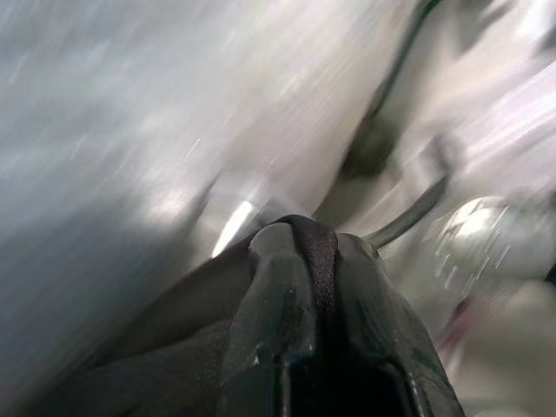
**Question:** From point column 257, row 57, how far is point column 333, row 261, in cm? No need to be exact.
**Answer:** 12 cm.

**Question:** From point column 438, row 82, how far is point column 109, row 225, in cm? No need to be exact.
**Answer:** 46 cm.

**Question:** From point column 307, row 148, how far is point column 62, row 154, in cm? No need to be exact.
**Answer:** 18 cm.

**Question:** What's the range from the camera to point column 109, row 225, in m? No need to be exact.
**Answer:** 0.14 m.

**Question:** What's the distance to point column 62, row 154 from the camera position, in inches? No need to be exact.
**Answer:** 4 in.

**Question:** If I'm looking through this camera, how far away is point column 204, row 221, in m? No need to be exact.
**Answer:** 0.20 m.

